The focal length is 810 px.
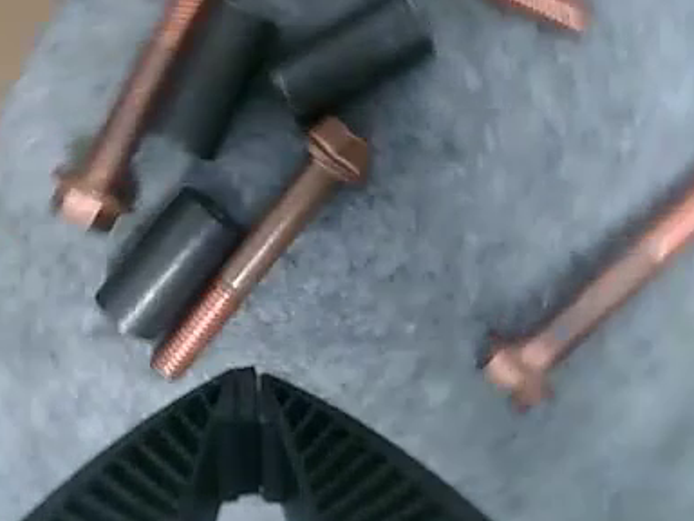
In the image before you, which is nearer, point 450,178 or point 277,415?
point 277,415

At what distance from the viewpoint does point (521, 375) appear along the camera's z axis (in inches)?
7.03

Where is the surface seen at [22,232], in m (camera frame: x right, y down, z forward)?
(-0.082, -0.007, 0.204)

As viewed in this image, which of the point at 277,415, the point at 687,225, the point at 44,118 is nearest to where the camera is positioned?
the point at 277,415

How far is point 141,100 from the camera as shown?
188 millimetres

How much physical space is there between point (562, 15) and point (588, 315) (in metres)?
0.067

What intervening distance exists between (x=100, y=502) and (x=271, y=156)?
0.112 metres

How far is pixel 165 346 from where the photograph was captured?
0.196 m

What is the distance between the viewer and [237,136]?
0.647 feet

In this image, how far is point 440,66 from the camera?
7.57 inches

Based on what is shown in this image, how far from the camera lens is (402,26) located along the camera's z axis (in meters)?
0.177

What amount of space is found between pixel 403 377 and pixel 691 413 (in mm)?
66

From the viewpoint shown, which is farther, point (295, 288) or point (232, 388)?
point (295, 288)

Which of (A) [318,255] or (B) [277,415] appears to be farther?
(A) [318,255]

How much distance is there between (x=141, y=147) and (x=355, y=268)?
0.060 m

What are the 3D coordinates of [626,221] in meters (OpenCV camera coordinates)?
(0.064, -0.009, 0.191)

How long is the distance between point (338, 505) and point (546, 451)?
0.359ft

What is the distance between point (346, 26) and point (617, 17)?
0.204 feet

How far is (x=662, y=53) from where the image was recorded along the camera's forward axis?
188mm

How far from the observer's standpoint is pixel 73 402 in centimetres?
20.6

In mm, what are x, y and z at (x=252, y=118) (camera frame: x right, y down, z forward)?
(-23, -34, 197)

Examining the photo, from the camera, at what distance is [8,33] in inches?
7.18

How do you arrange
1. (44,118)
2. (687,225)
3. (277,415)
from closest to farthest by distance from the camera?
(277,415), (687,225), (44,118)
